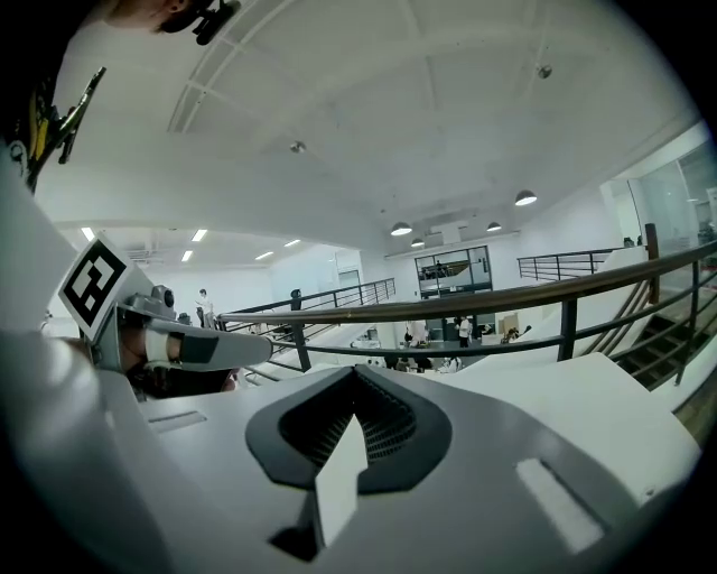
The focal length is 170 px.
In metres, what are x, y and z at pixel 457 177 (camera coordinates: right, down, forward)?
(2.701, -2.892, 3.719)

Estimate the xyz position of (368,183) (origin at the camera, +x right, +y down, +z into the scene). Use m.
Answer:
(0.263, -2.424, 3.674)

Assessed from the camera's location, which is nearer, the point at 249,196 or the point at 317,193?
the point at 249,196

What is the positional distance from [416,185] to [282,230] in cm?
356.3

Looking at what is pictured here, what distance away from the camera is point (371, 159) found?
2.967m

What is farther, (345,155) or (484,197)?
(484,197)

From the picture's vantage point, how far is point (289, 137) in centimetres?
204.3

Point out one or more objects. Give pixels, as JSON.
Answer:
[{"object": "black railing", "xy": [567, 331]}]

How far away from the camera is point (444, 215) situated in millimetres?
5738

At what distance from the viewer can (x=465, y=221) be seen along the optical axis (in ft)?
17.861

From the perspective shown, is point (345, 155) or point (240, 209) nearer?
point (240, 209)

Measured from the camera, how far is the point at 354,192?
3.939m

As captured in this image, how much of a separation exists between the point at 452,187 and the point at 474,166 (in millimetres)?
952

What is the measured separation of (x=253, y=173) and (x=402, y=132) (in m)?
2.666

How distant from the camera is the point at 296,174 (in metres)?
2.848

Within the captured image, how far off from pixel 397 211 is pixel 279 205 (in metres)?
3.837

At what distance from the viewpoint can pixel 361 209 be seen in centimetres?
467.9

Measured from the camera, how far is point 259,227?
94.19 inches
